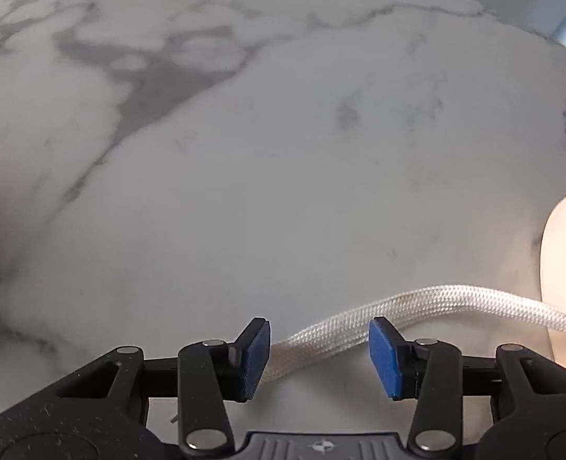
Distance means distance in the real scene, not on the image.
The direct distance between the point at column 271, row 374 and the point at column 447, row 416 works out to 11 cm.
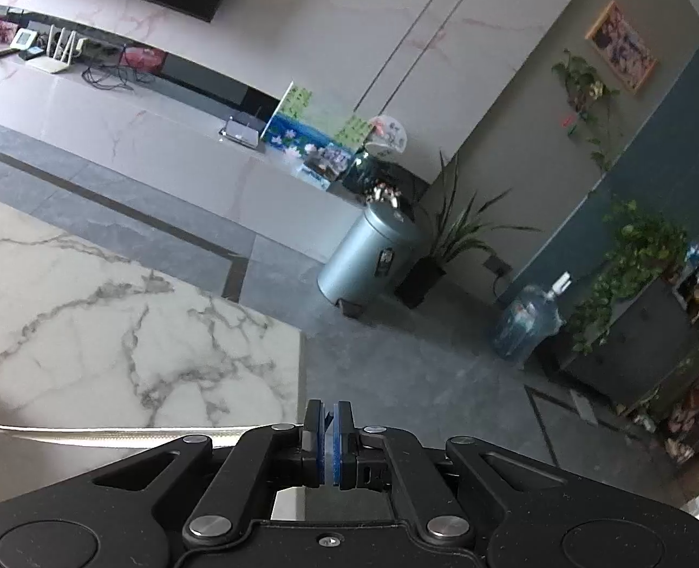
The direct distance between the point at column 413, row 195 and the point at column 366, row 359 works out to 78 cm.
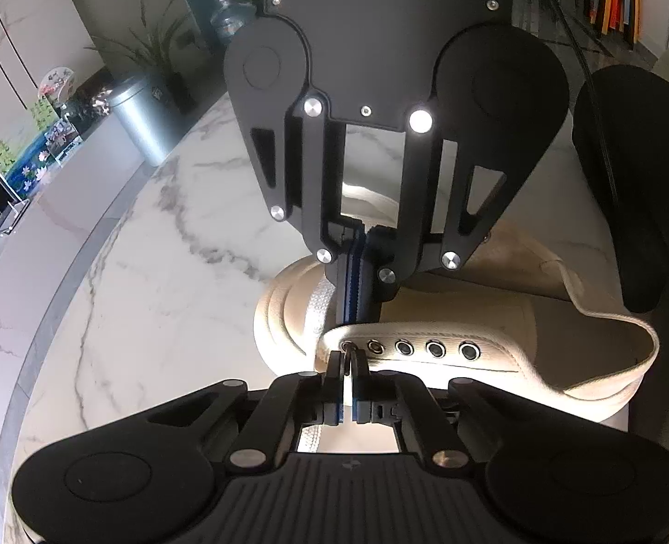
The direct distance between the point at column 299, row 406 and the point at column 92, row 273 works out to 39 cm.
